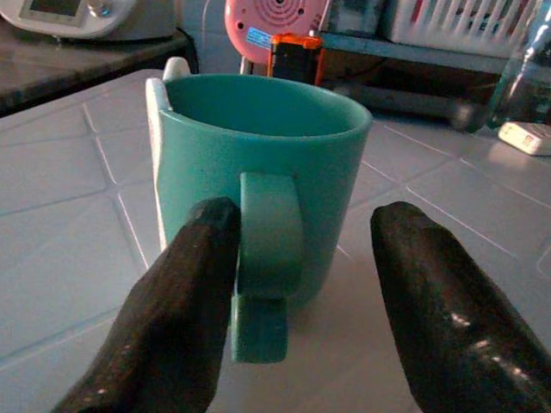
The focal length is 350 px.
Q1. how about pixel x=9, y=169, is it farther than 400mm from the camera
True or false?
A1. False.

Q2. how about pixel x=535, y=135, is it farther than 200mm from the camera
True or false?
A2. True.

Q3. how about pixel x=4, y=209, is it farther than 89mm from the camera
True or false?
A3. True.

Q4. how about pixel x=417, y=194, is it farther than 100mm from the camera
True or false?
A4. True.

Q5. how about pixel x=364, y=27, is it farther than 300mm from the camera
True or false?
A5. True.

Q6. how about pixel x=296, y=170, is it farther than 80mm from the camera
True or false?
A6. True.

